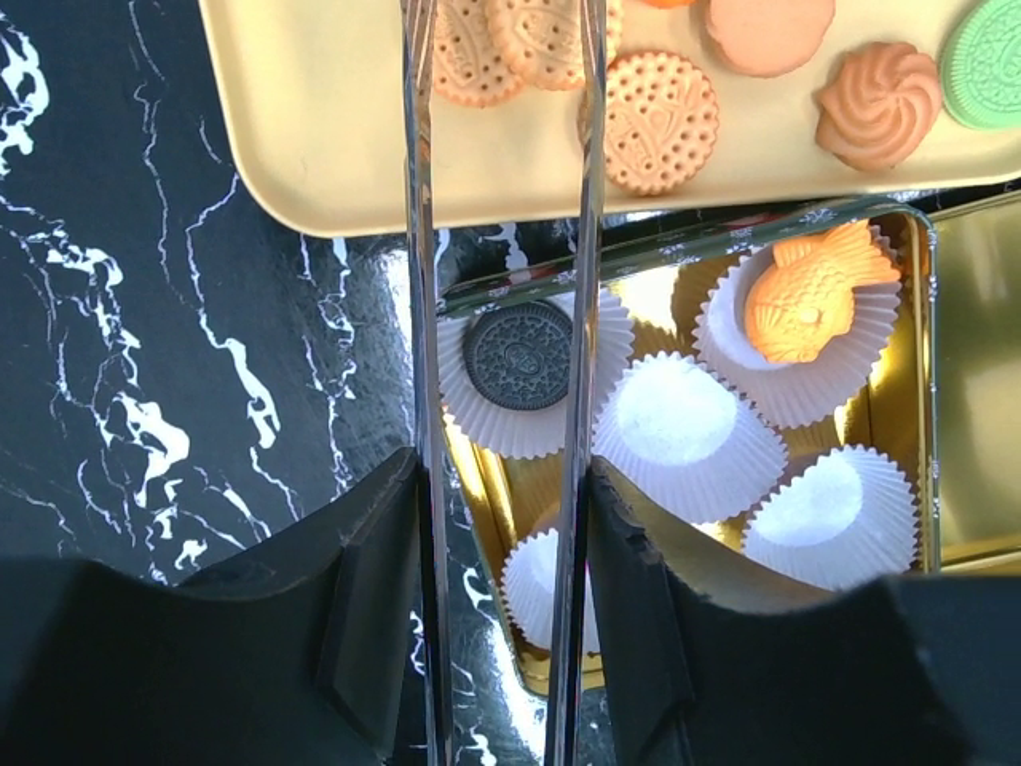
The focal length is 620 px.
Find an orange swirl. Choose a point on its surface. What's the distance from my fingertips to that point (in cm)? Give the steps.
Where the fingertips would meet: pixel (504, 469), depth ≈ 14.9 cm
Orange swirl: pixel (878, 104), depth ≈ 21.0 cm
Forward = object depth - fingertip depth = 21.0 - 14.9 = 6.1 cm
Right of the fingertips ≈ 12.7 cm
Down from the fingertips ≈ -11.7 cm
Total distance = √(forward² + right² + down²) = √(6.1² + 12.7² + (-11.7)²) = 18.3 cm
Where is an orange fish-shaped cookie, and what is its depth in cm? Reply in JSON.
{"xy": [809, 291], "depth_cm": 22.0}
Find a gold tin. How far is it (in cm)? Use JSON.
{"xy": [924, 319], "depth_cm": 20.4}
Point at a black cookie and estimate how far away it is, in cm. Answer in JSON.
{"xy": [519, 356], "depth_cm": 24.3}
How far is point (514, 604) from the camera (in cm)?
26.8
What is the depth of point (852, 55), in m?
0.214
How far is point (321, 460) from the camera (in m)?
0.286
